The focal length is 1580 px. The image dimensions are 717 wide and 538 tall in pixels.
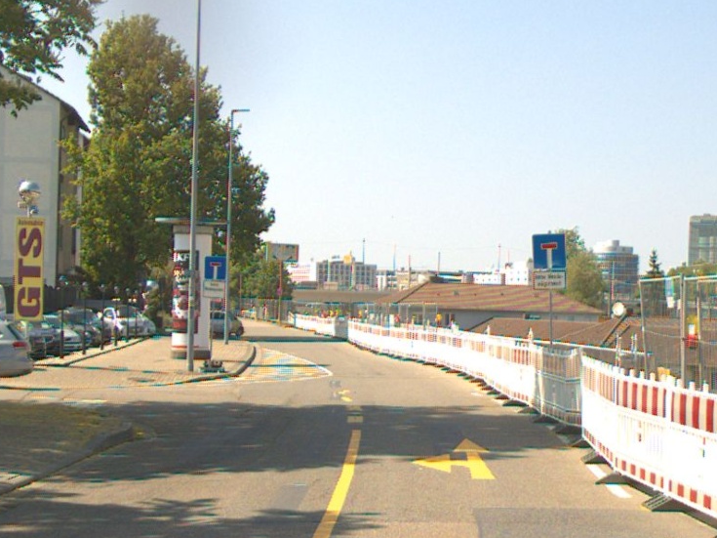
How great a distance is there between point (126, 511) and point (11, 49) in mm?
13926

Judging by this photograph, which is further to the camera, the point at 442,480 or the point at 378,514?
the point at 442,480

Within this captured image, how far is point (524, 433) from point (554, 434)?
17.1 inches

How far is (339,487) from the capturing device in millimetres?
15243

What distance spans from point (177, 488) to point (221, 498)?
1016 mm

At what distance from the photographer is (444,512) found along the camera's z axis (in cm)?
1311

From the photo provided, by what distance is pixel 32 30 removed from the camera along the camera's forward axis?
83.4ft

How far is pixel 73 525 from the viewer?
12.6 m

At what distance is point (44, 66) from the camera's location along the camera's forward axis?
87.8 ft

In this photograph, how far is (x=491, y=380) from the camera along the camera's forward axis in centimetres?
3491

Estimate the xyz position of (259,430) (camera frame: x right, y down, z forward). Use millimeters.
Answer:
(-1400, 2205, 22639)

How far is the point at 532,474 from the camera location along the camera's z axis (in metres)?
16.5

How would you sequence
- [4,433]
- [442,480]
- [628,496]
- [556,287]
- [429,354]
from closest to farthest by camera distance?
1. [628,496]
2. [442,480]
3. [4,433]
4. [556,287]
5. [429,354]

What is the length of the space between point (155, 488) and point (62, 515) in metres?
2.16

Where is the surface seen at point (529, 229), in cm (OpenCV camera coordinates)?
(302, -65, 2778)

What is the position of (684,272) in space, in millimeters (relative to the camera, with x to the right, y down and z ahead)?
(3307, 33, 15836)

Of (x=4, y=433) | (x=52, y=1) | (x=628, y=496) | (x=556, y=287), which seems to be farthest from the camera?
(x=556, y=287)

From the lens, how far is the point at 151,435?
22.3m

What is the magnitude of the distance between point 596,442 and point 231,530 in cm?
703

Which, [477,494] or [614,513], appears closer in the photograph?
[614,513]

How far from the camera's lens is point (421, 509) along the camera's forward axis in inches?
528

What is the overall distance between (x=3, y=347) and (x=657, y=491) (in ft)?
74.0
